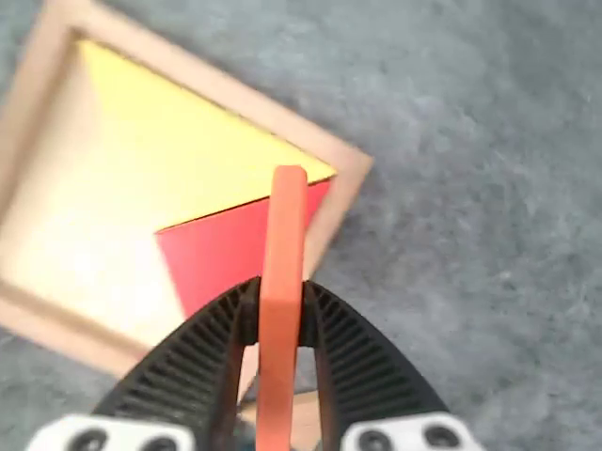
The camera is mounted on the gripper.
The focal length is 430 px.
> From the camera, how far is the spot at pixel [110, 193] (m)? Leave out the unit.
0.163
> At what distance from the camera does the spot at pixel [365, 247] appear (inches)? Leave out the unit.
6.7
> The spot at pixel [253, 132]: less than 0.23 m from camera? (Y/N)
Y
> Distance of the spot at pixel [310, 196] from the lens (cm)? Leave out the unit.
15.7
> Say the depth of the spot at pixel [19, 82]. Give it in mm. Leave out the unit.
151
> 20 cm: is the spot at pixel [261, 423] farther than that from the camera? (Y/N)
N
